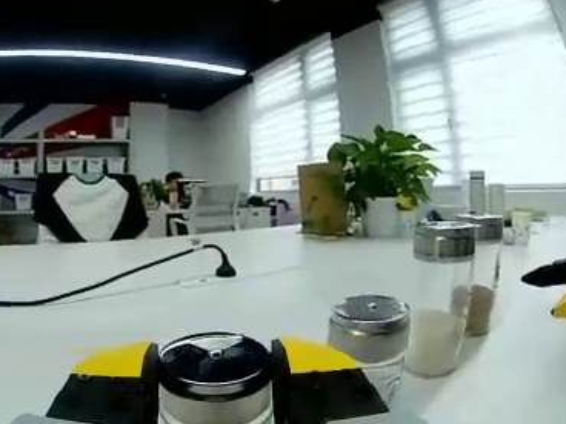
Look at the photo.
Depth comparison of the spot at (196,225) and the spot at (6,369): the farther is the spot at (196,225).
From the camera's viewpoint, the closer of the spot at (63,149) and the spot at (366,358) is the spot at (366,358).
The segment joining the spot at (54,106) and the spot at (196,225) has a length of 3.43 meters.
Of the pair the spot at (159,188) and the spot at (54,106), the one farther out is the spot at (54,106).
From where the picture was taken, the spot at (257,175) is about 4.32 meters away.
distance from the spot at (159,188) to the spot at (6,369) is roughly 3.07 meters
